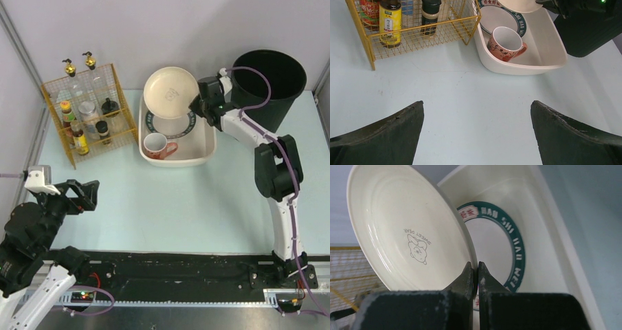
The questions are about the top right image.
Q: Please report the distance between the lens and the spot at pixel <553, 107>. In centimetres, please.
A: Roughly 52.5 centimetres from the viewpoint.
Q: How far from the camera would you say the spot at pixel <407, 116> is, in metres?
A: Close to 0.117 metres.
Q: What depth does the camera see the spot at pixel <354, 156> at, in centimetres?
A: Looks like 6.8 centimetres.
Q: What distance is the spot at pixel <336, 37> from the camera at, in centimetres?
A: 42.9 centimetres from the camera.
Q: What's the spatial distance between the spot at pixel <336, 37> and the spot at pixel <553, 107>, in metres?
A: Close to 0.585 metres.
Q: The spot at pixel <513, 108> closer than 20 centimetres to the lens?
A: no
